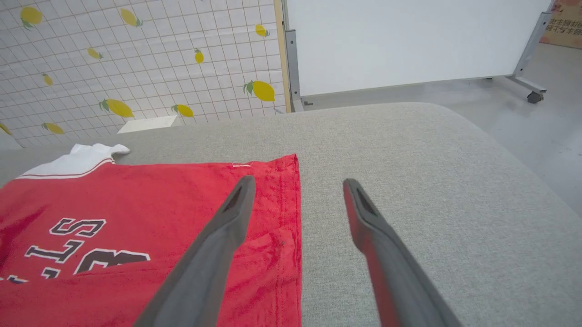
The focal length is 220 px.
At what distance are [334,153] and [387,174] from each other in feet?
0.245

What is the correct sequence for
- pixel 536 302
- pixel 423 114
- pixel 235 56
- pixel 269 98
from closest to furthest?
pixel 536 302, pixel 423 114, pixel 235 56, pixel 269 98

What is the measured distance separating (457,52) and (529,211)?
1.079 m

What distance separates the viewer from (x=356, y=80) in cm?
106.4

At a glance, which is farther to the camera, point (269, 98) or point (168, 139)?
point (269, 98)

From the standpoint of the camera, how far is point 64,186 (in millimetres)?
295

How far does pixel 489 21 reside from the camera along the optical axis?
92.8 centimetres

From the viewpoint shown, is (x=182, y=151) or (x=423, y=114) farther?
(x=423, y=114)

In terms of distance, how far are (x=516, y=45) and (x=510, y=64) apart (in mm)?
95

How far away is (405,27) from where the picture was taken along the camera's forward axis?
92.4 centimetres

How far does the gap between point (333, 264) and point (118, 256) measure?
0.213 metres

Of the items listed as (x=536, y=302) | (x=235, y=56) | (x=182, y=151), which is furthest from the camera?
(x=235, y=56)

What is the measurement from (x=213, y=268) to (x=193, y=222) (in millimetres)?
198

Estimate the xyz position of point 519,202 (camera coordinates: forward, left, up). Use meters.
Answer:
(0.251, -0.265, -0.045)

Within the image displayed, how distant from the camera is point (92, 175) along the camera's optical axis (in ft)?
1.012

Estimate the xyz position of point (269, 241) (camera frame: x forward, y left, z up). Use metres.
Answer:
(0.219, 0.021, -0.076)

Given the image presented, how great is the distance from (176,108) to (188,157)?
68.5 cm

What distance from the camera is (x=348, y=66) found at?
101.9 cm

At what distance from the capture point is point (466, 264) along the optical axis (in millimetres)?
201

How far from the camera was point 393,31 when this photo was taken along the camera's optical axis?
932 mm

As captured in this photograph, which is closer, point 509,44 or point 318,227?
point 318,227

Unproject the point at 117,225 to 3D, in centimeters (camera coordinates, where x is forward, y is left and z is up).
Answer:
(24.8, 19.4, -7.0)

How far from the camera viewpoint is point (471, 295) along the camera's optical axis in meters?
0.183
